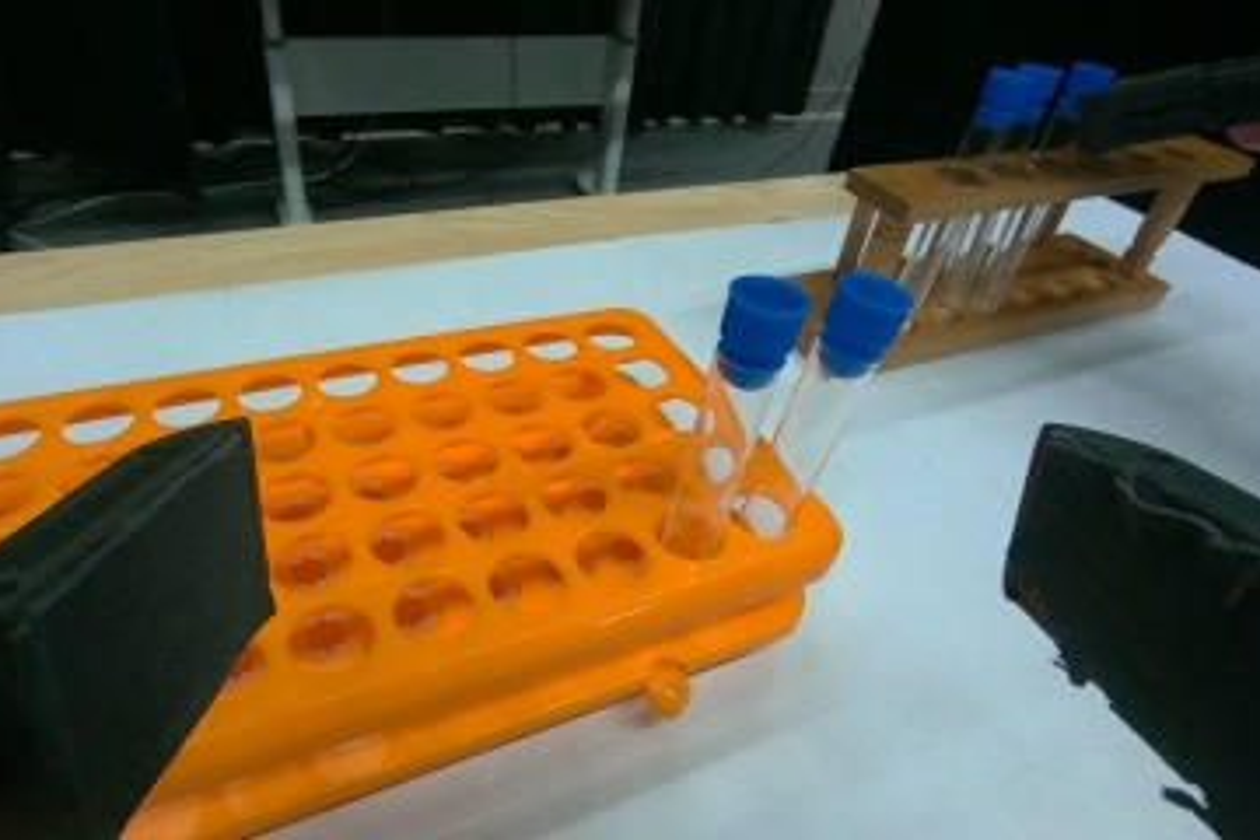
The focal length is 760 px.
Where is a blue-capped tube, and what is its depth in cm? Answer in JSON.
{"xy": [768, 309], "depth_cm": 14.8}
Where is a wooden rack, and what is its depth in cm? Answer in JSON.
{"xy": [1079, 285], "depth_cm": 40.8}
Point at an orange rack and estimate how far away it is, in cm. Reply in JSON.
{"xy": [488, 603], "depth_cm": 17.2}
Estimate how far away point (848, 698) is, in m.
0.22
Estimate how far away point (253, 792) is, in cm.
16.1
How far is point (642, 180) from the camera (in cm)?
210.2
